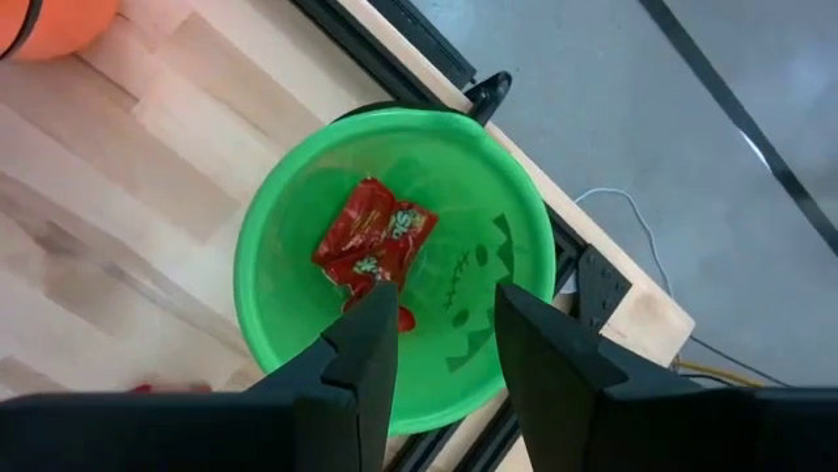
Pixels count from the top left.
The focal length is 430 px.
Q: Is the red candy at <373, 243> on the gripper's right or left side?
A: left
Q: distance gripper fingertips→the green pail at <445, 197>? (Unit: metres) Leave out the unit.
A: 0.201
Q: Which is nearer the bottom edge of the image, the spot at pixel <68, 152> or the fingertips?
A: the fingertips
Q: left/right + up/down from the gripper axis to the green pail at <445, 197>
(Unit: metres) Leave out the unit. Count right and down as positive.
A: [0.010, 0.028]
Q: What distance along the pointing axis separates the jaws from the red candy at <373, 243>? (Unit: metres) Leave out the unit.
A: 0.206
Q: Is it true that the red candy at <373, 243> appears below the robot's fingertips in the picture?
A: no
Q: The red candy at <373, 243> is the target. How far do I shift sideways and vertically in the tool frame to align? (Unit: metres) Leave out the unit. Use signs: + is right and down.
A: [-0.044, 0.066]
